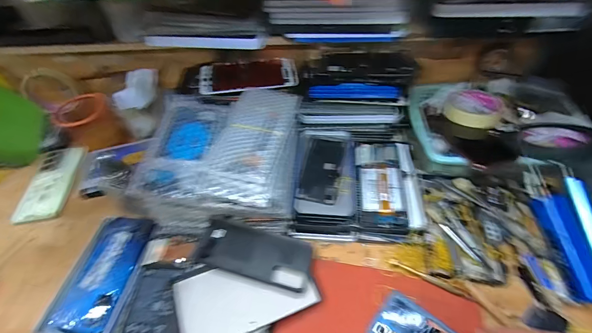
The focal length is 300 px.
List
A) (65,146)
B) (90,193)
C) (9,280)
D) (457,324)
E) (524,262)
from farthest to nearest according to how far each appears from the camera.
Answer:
(65,146)
(90,193)
(9,280)
(524,262)
(457,324)

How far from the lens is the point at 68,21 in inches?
16.86

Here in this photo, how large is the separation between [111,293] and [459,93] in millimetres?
627

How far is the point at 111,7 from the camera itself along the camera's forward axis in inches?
15.97

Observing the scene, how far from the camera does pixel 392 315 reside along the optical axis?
36.6cm

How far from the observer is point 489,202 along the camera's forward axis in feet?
1.465

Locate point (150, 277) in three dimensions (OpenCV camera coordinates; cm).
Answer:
(-19.4, 14.8, 39.5)

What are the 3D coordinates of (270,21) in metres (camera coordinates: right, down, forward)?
(-0.035, -0.199, 0.406)

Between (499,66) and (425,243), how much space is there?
329 millimetres

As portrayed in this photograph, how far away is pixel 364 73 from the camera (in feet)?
1.529

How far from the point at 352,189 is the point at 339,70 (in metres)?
0.187

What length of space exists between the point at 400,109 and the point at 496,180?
18.7cm

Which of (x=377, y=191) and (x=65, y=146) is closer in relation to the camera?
(x=377, y=191)

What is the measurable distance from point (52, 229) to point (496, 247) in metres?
0.683

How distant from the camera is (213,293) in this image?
375 mm

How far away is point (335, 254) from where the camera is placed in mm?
432

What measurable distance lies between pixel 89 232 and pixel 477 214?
61.6 cm

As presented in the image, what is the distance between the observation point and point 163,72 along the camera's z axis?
1.746ft

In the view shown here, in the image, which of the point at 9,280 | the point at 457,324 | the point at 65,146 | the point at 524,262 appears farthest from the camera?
the point at 65,146

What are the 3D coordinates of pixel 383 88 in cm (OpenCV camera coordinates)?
(13.9, -12.4, 47.5)

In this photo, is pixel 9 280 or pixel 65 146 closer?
pixel 9 280

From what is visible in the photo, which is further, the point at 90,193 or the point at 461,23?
the point at 90,193

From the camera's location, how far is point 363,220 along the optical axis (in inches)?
17.24
